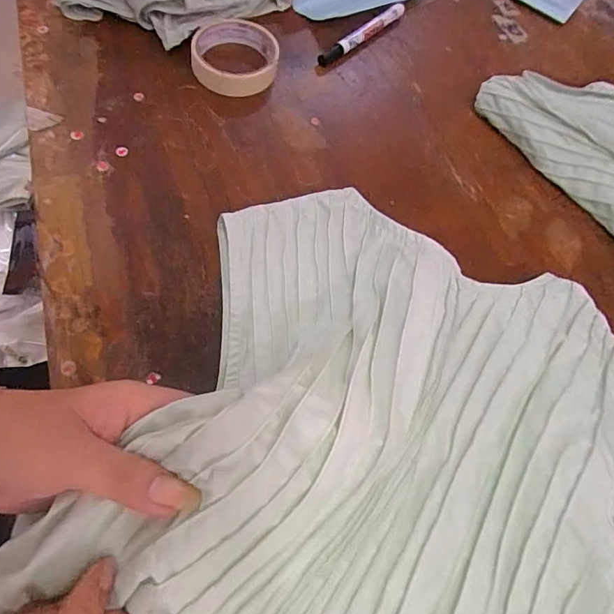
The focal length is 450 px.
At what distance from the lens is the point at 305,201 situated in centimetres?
38.0

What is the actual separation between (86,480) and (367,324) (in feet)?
0.640

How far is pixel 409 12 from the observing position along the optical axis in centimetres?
51.3

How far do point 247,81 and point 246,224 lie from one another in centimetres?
16.6

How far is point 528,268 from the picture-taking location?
0.417m

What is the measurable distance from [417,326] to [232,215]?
0.163 meters

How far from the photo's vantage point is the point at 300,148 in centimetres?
41.8

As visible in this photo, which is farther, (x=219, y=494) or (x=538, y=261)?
(x=538, y=261)

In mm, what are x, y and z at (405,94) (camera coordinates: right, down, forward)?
(101, -228, 468)

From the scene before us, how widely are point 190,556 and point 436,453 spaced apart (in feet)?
0.609

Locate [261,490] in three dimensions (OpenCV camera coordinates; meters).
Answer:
(-0.022, 0.078, 0.209)

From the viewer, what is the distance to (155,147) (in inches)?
15.40

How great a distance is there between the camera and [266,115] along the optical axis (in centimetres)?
42.8

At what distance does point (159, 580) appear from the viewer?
0.197 metres

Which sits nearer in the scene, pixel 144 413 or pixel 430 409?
pixel 144 413

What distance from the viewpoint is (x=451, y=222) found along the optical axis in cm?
42.1

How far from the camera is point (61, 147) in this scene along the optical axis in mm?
369

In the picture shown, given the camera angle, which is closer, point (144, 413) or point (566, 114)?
point (144, 413)

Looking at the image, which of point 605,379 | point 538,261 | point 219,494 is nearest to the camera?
point 219,494

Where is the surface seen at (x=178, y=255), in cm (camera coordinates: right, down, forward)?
(-10.7, -4.4, 35.7)

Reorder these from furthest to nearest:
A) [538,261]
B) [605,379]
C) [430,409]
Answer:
[538,261] → [605,379] → [430,409]

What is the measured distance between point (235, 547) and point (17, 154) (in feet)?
3.861

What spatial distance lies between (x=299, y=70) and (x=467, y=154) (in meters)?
0.193
